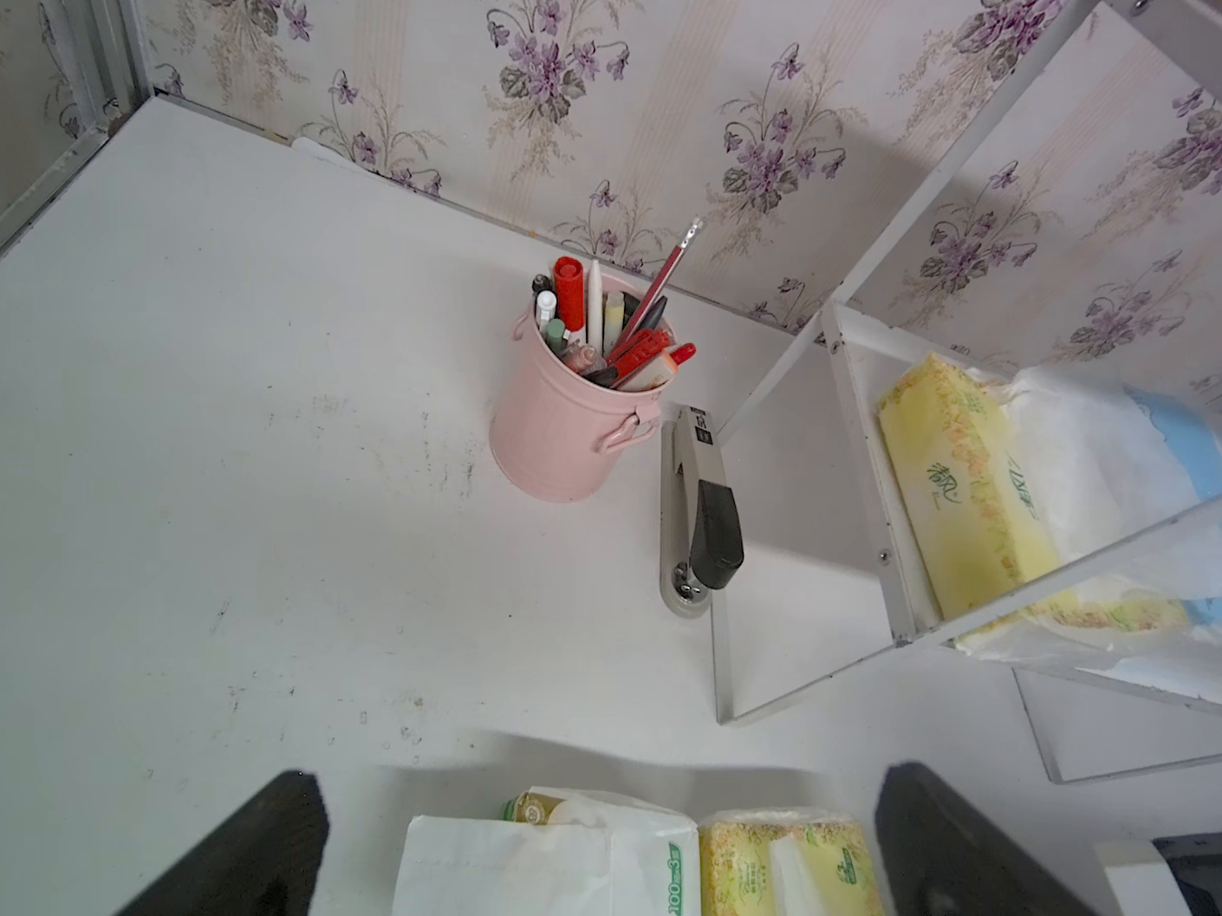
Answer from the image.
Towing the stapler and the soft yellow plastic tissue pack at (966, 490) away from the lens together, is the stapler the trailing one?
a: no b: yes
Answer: a
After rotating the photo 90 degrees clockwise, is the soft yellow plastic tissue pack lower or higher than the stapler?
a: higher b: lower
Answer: b
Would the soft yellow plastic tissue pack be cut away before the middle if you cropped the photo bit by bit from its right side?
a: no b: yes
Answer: b
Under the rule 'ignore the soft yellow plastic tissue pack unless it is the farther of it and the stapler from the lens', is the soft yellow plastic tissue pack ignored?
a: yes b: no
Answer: a
